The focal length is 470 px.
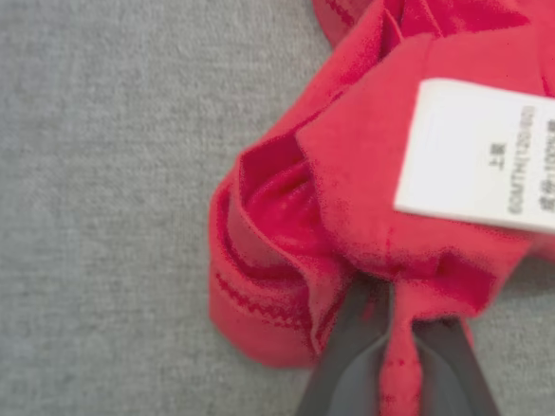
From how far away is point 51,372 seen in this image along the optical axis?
109 millimetres

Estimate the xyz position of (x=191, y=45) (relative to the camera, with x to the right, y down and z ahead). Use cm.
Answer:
(-2.3, -4.6, 14.2)

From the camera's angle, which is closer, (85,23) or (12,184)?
(12,184)

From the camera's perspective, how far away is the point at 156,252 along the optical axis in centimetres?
11.8

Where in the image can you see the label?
[493, 156]

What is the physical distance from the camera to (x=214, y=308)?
10.8cm

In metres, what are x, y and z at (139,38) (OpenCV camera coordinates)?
(-0.037, -0.047, 0.143)

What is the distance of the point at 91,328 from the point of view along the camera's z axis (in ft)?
0.368

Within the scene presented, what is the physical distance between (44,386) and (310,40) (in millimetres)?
113

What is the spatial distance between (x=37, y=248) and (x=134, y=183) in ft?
0.084

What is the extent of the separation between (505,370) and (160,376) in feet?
0.270

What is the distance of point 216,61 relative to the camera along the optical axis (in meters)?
0.140

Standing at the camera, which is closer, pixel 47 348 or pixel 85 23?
pixel 47 348

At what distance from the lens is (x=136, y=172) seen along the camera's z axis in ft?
0.413

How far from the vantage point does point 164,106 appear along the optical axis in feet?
0.438

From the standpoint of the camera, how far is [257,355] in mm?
107

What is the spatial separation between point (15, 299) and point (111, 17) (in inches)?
3.20
